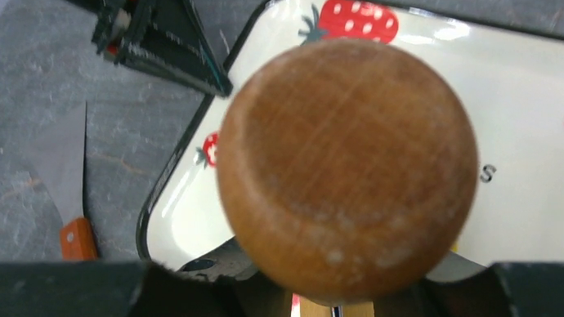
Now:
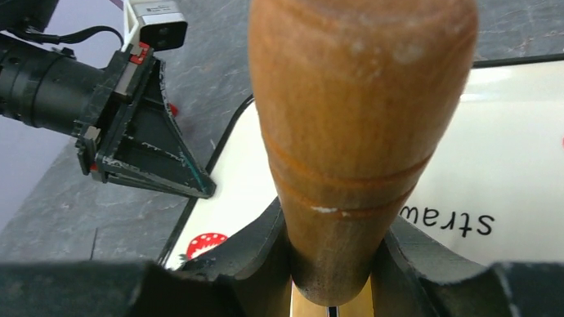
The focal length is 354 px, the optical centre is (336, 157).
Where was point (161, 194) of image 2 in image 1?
[165, 82]
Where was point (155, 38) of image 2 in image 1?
out of view
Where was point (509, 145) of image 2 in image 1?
[522, 110]
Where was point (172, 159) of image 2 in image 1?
[194, 53]
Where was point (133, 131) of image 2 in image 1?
[154, 17]
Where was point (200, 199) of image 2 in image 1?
[216, 97]
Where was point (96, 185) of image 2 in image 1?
[79, 53]
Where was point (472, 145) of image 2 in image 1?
[491, 103]
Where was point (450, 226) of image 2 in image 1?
hidden
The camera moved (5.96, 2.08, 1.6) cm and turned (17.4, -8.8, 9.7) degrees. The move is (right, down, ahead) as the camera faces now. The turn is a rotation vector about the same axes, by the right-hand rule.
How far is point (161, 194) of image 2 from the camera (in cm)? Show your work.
Same point in image 1: (165, 82)
Lens distortion: small
Corrected for the turn = (165, 82) rotated by (-17.4, 8.8, -9.7) degrees = (228, 215)
Parallax in x = 228 - 161 = 67 px
Pixels from centre = 228 - 336 = -108 px
Depth = (focal length * move right - pixels from centre * move ahead) / parallax = (354 * 5.96 - (-108) * 1.6) / 67 = (2109.84 - (-172.8)) / 67 = 2282.64 / 67 = 34.1 cm
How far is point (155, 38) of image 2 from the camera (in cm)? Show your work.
Same point in image 1: out of view, so can't triangulate
Depth ~ 31.3 cm
